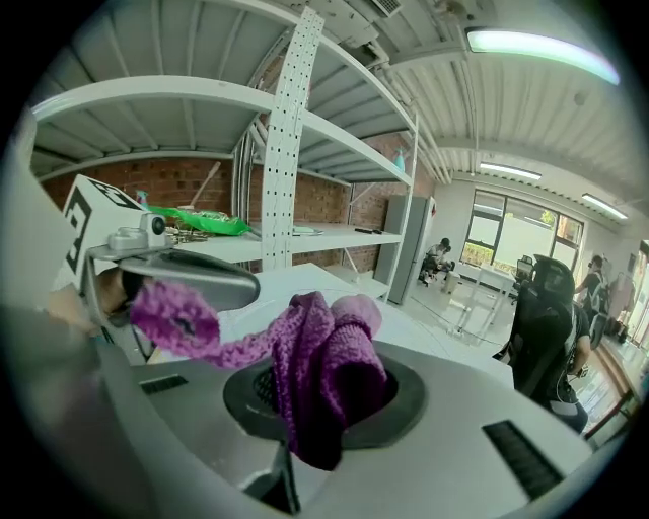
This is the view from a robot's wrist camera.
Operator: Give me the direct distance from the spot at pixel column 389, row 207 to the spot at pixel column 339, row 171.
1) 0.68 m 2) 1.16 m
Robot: 2
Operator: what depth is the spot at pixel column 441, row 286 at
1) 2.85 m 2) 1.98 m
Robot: 1
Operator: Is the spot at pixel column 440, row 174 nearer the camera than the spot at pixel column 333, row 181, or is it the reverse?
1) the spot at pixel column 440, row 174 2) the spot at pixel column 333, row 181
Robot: 2
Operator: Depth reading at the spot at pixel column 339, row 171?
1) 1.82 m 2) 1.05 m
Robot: 2
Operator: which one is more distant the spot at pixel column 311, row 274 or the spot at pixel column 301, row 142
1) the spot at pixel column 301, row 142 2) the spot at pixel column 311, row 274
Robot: 1
